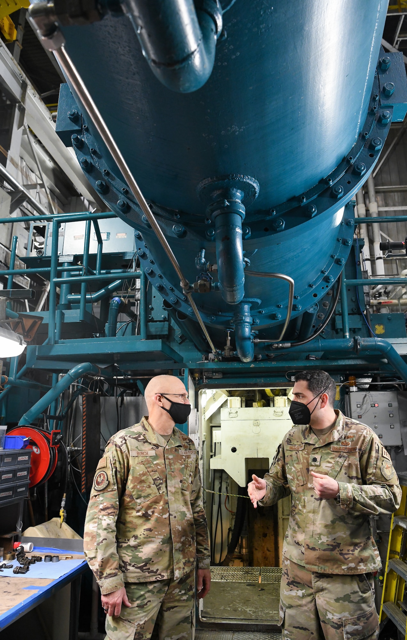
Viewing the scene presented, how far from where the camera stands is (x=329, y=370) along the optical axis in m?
4.52

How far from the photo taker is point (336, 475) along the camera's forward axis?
2.45 m

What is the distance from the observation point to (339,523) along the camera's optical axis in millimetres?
2373

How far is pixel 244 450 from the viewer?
6.76 m

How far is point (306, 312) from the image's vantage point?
3168 millimetres

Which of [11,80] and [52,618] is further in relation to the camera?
[11,80]

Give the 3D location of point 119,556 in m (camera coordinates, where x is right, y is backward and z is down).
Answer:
(-0.46, -2.29, 1.30)

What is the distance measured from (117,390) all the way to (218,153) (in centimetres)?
518

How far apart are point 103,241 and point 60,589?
4.13 m

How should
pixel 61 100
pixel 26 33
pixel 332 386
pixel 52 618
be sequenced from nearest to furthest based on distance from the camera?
pixel 61 100 → pixel 332 386 → pixel 52 618 → pixel 26 33

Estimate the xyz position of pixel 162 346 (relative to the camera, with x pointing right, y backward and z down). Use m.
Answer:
(-0.37, -3.77, 0.24)

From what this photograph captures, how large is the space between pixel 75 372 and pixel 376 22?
341cm

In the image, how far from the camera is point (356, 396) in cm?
445

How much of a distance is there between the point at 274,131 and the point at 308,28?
0.27 m

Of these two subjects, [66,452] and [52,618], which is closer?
[52,618]

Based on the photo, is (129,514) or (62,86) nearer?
(62,86)

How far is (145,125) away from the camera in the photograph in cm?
114

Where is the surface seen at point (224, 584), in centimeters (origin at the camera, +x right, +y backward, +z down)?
(30, -584, 368)

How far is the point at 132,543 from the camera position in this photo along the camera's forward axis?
2.30 metres

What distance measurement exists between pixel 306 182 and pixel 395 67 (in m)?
0.70

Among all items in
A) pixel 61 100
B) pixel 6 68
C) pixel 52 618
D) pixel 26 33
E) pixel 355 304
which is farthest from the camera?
pixel 26 33

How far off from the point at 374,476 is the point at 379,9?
2.18 meters

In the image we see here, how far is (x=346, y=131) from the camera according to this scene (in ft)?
4.86
